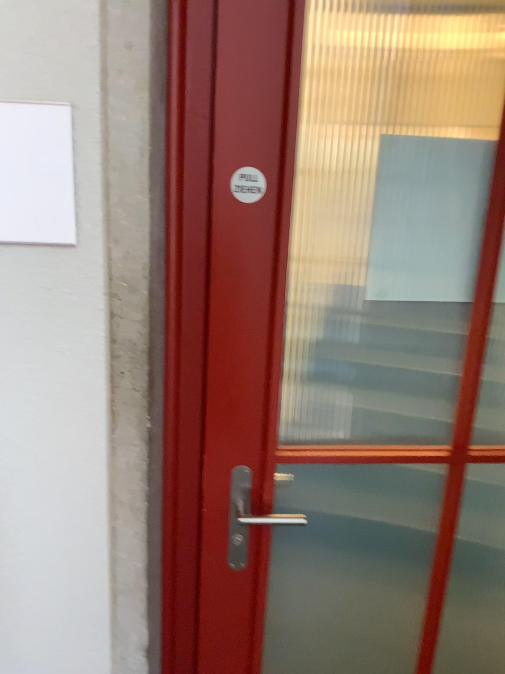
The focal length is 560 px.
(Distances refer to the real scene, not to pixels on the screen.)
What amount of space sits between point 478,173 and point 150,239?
0.60 meters

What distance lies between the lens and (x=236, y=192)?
96 cm

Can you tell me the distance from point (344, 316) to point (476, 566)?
0.59 meters

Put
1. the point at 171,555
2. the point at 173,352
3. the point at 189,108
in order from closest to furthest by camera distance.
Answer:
1. the point at 189,108
2. the point at 173,352
3. the point at 171,555

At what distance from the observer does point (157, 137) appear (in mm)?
902

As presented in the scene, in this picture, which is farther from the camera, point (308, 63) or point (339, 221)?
point (339, 221)

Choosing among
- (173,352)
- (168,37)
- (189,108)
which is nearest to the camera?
(168,37)

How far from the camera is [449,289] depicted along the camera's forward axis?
3.56 ft

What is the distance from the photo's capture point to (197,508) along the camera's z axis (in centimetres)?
112

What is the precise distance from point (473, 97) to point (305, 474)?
76 cm

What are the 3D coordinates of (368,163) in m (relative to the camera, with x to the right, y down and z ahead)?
(0.21, -0.30, 1.00)

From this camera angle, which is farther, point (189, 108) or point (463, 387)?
point (463, 387)

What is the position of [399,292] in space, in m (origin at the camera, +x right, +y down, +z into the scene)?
(0.29, -0.07, 1.08)

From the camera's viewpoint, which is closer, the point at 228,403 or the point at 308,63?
the point at 308,63

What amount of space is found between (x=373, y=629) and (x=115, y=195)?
1.06 m

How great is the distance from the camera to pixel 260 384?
1.05 metres

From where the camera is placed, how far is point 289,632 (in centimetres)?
119

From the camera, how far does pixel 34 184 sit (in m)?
0.87

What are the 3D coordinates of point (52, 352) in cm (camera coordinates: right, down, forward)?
(-34, 4, 94)

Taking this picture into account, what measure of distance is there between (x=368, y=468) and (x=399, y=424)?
0.37 ft

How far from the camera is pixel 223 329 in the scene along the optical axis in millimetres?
1016

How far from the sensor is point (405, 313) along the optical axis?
110 cm

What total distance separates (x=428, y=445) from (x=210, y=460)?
441 millimetres
